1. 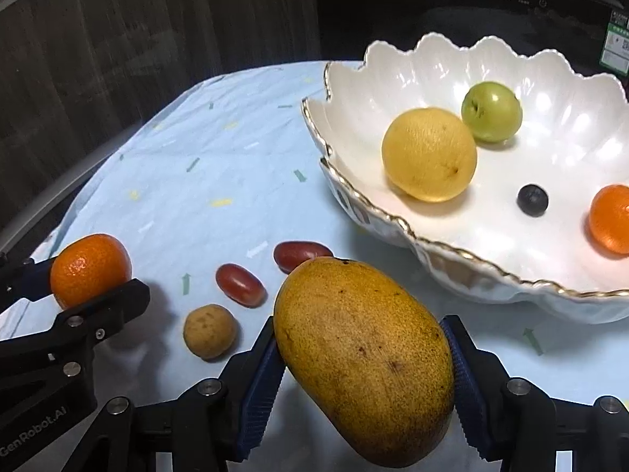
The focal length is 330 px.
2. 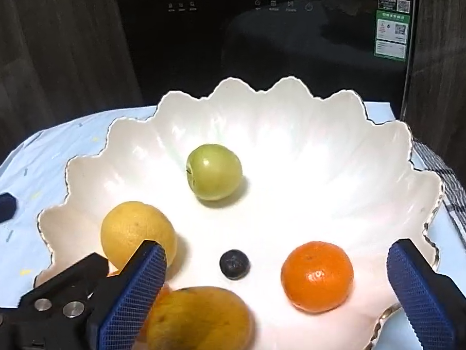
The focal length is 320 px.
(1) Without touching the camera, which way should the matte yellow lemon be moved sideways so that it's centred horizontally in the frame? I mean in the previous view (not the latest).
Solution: Left.
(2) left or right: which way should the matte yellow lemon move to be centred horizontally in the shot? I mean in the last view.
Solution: Right.
